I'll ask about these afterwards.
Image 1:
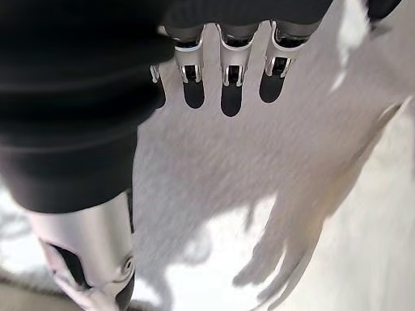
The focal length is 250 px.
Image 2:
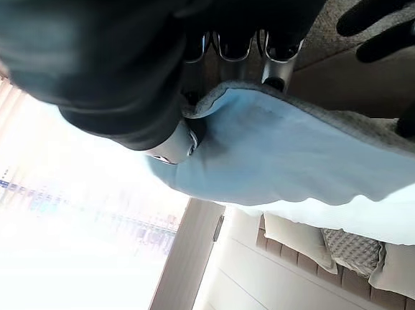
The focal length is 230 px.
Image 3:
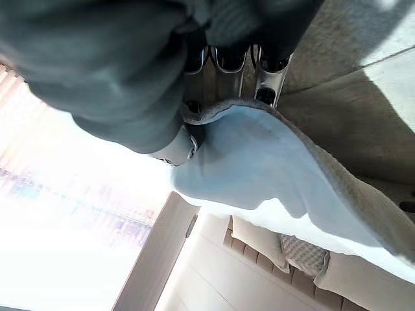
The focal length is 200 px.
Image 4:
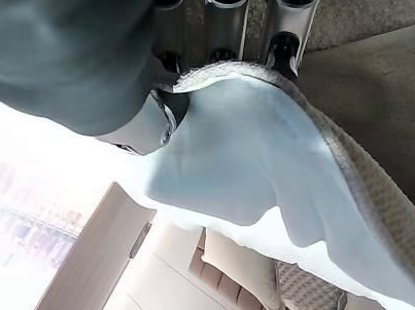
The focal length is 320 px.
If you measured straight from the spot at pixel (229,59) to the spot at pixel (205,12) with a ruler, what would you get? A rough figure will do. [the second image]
0.05 m
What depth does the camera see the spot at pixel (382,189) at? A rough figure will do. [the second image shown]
0.14 m
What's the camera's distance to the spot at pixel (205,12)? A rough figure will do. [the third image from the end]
0.06 m
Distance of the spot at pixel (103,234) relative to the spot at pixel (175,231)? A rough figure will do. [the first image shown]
0.16 m
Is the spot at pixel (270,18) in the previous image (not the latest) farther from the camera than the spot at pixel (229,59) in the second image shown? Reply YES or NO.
NO
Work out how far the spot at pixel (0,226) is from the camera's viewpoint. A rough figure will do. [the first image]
0.19 m
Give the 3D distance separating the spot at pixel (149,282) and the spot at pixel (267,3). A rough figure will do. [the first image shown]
0.24 m
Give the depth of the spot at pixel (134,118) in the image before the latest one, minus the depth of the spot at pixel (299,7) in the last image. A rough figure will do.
-0.04 m
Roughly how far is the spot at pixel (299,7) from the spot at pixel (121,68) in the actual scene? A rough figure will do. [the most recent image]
0.06 m
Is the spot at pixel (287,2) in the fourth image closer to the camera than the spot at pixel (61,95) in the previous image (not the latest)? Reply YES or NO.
NO
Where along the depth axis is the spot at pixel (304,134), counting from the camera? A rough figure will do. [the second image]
0.12 m
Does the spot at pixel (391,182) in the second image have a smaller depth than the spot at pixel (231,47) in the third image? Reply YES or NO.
NO
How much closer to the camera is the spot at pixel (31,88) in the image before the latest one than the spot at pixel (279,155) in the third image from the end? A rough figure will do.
0.07 m
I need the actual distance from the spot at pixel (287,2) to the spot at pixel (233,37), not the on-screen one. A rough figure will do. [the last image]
0.02 m
